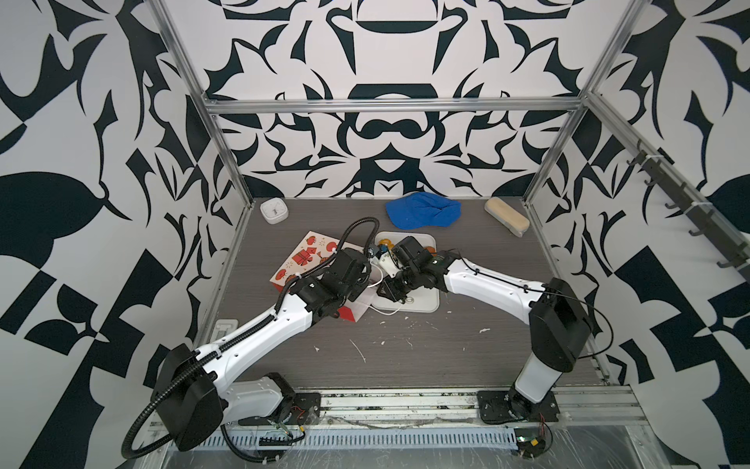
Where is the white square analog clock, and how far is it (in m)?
(275, 211), 1.143 m
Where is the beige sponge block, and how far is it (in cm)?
(518, 225), 111.4 cm
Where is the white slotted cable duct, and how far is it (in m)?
(218, 440), 0.712 m
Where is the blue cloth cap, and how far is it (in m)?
(423, 210), 1.140 m
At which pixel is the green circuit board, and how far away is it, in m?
(530, 443), 0.711 m
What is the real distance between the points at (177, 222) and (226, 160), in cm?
34.2
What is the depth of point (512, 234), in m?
1.11
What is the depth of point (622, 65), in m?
0.81
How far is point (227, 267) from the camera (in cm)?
108.7
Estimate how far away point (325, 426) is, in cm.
72.4
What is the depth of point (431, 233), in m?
1.11
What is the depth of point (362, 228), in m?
0.58
